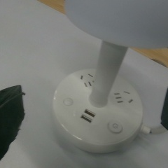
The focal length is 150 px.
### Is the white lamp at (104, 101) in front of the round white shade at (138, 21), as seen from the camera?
no

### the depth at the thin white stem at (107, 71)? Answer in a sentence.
It's about 147 millimetres away.

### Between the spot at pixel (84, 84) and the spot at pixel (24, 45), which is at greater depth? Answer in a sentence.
The farther one is the spot at pixel (24, 45).

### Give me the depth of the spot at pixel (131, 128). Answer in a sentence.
I'd say 177 millimetres.

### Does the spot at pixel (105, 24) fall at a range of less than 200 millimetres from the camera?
yes

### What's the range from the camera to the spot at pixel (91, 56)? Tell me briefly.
298 millimetres from the camera.

